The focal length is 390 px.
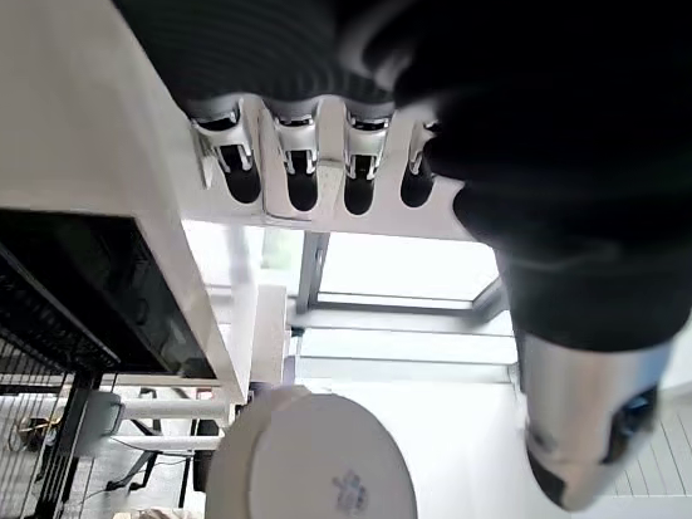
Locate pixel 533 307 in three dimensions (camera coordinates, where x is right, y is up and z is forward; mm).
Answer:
(30, -8, 62)

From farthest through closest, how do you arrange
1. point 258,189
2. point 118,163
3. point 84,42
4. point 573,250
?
point 258,189 > point 118,163 > point 84,42 > point 573,250

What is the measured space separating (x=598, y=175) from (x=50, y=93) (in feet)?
0.292

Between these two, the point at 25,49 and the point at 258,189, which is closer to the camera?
the point at 25,49

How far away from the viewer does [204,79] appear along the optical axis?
0.084 meters

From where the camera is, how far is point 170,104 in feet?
0.385

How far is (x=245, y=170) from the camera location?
0.159 meters

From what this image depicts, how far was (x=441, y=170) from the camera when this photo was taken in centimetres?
6.8

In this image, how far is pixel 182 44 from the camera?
0.071 m

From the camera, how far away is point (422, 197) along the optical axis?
178mm

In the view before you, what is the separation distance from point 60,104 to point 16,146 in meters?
0.022

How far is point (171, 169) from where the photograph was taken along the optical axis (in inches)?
5.07

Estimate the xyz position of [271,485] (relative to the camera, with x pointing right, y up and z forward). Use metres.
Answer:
(-0.043, -0.131, 0.220)

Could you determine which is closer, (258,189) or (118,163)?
(118,163)

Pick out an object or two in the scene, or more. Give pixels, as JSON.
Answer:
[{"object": "bowl", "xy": [314, 484]}]

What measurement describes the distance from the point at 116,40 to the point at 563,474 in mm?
128

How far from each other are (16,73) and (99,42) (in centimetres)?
1.8

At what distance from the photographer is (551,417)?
66 millimetres
